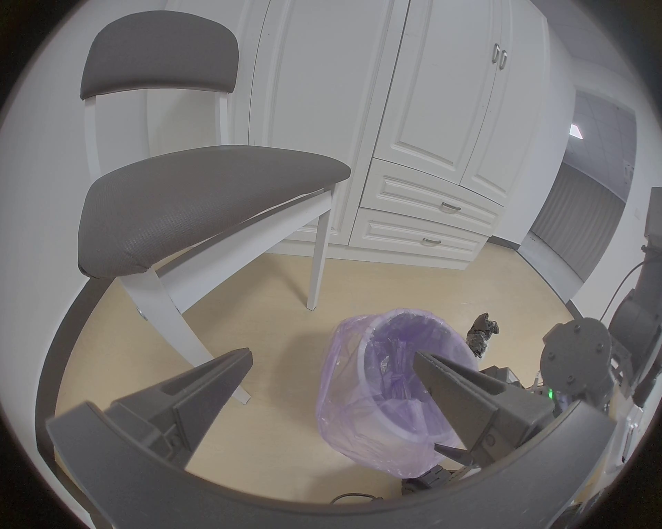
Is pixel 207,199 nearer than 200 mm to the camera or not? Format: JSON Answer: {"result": true}
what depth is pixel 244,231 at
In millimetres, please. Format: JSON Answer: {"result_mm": 172}
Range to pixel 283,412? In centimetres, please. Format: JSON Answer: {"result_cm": 32.9}
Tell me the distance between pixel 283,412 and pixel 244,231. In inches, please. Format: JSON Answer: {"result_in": 15.8}
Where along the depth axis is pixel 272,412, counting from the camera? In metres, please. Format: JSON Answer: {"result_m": 0.323}
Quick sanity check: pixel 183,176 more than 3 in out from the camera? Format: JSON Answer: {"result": true}
